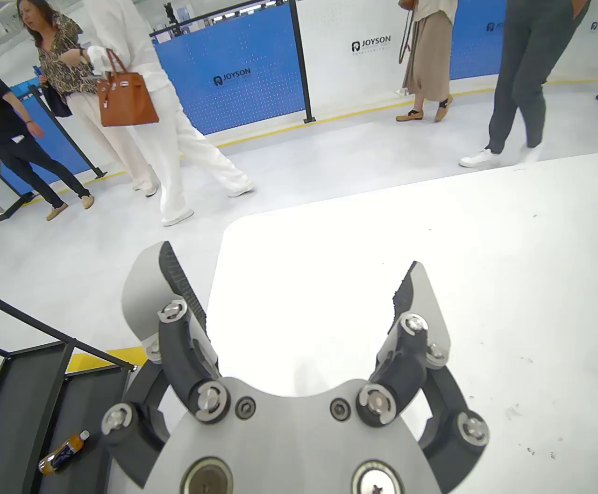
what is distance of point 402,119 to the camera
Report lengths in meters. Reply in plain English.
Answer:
Somewhere near 2.14 m.
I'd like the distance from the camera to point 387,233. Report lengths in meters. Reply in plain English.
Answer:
Approximately 0.39 m.
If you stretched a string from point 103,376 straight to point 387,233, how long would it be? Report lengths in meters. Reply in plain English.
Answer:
Around 1.37 m.
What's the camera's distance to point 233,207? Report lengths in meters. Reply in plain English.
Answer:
It's roughly 1.81 m from the lens.
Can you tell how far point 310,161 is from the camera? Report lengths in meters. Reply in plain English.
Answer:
2.02 m, roughly.
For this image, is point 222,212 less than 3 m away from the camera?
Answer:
yep
